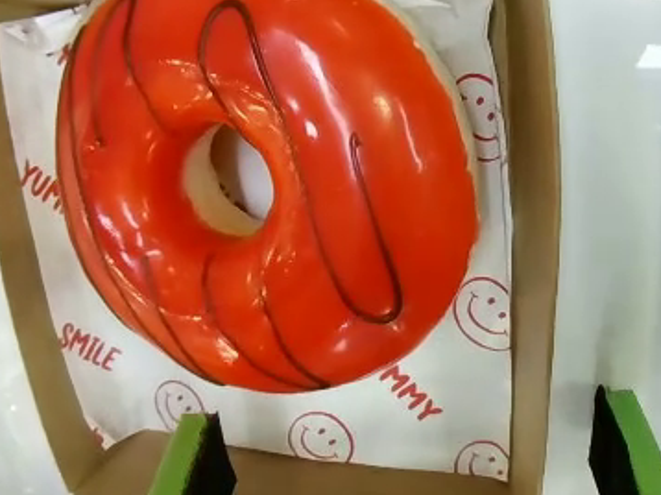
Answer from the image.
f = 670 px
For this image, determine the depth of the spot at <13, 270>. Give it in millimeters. 162mm.
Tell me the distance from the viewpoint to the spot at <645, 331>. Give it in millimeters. 133mm.
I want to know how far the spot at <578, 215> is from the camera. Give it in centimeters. 13.2cm.
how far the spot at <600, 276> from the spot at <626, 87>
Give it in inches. 1.6in.
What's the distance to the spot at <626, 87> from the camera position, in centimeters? 12.0cm.
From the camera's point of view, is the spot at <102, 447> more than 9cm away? Yes.
